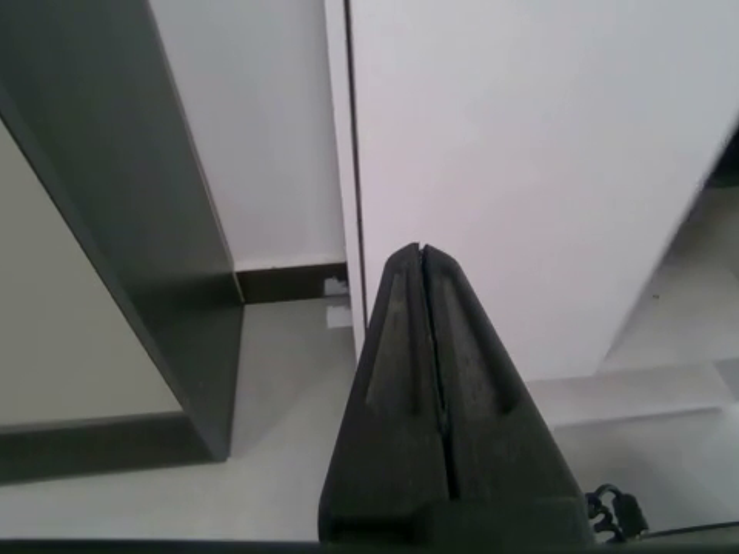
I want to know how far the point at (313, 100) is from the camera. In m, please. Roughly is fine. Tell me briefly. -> The depth of the point at (313, 100) is 0.53 m.
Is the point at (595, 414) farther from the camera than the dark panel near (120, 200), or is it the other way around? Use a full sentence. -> Comparing the point at (595, 414) with the dark panel near (120, 200), the object at greater depth is the point at (595, 414).
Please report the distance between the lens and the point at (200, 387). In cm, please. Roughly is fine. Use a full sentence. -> From where the picture was taken, the point at (200, 387) is about 51 cm away.
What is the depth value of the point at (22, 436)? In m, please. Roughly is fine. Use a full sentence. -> Looking through the camera, the point at (22, 436) is about 0.57 m away.
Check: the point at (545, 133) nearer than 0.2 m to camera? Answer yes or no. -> no
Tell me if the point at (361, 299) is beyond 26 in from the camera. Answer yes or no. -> no
